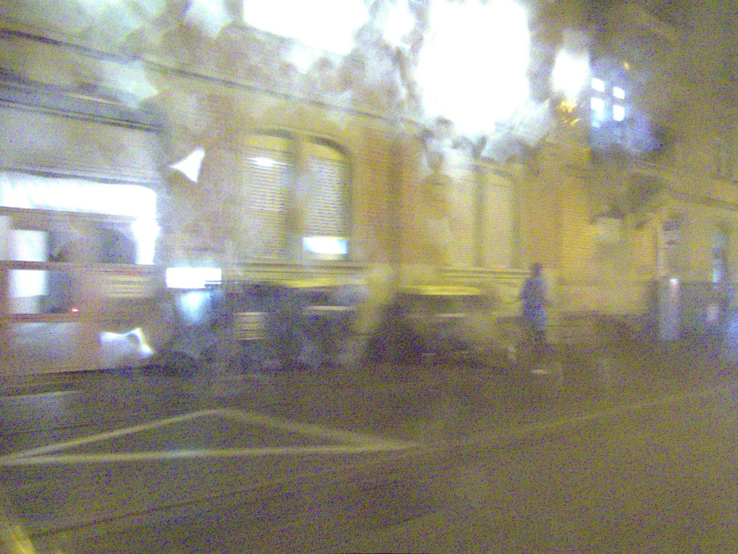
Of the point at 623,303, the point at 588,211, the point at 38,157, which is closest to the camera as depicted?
the point at 38,157

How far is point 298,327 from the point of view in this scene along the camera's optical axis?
278 inches

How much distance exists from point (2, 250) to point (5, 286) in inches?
18.2

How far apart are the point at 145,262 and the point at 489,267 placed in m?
6.53

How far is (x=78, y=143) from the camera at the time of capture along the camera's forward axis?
21.5 ft

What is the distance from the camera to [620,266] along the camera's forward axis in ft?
40.3

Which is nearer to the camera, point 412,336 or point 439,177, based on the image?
point 412,336

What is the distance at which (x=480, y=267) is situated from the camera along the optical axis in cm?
953

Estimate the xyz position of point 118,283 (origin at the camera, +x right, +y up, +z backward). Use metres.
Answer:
(-3.65, -0.09, -6.78)

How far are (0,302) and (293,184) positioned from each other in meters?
4.36

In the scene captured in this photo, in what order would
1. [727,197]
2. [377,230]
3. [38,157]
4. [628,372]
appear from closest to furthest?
[38,157] < [628,372] < [377,230] < [727,197]

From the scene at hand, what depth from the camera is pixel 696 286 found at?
12367 millimetres

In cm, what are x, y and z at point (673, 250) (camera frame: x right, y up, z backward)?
(833, 69, -1210)

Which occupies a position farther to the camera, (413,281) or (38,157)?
(413,281)

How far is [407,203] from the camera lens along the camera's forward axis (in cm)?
875

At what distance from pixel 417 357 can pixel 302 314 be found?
237 cm

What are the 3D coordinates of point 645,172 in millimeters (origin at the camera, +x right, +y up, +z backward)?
(6817, 2456, -10937)

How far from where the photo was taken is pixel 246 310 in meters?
6.55

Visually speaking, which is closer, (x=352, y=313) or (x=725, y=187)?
(x=352, y=313)

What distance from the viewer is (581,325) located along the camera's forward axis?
1121cm

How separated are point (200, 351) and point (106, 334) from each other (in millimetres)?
1300

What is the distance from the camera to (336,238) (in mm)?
8503

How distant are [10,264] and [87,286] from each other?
2.93 ft
